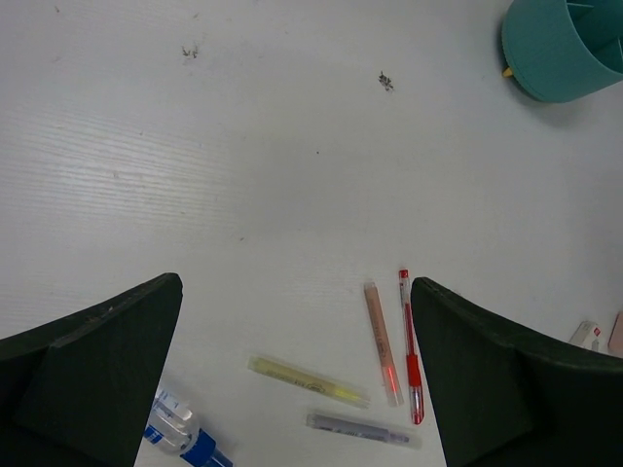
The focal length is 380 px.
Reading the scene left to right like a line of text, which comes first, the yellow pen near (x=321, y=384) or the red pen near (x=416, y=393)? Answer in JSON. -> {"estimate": "the yellow pen"}
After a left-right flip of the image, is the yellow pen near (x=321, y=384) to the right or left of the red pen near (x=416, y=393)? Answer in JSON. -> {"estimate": "right"}
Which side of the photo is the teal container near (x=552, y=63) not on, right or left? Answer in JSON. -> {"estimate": "left"}
